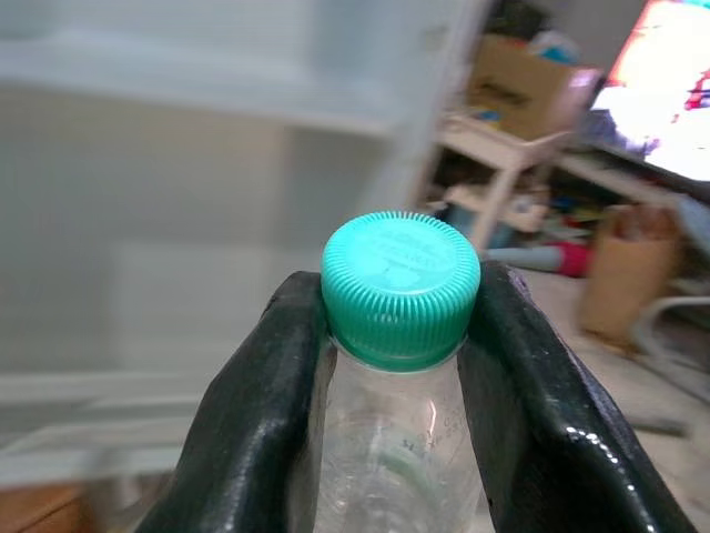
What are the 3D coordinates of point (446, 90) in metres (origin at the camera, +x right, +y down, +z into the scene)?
(0.058, -0.107, 0.284)

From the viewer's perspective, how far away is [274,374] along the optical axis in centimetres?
6.3

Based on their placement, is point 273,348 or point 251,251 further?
point 251,251

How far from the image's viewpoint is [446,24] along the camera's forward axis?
0.269m

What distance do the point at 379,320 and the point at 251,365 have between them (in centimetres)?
2.4

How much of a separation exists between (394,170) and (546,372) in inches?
11.05

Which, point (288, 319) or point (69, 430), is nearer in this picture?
point (288, 319)

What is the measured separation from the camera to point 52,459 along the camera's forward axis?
38.5 centimetres

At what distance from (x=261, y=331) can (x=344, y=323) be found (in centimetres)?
1.6

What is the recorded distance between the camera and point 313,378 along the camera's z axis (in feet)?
0.226

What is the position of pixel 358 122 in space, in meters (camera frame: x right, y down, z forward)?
(0.003, -0.093, 0.306)

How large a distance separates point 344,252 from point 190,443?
0.041 metres

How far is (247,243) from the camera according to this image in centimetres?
39.2

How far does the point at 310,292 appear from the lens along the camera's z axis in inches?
3.19

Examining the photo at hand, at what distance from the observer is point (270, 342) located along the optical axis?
6.8 cm

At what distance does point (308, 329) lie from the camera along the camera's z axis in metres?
0.073

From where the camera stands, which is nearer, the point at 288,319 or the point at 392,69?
the point at 288,319
